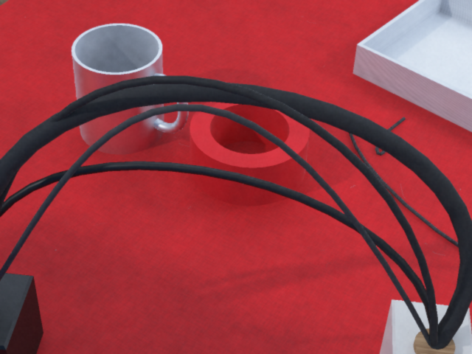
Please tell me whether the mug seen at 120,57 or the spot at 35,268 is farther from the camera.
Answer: mug seen at 120,57
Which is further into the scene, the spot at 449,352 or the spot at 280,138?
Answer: spot at 280,138
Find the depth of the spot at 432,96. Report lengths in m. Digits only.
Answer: 0.964
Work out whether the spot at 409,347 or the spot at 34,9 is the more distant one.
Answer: spot at 34,9
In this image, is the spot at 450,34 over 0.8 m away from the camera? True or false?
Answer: true
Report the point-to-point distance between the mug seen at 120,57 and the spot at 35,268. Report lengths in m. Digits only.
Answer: 0.251
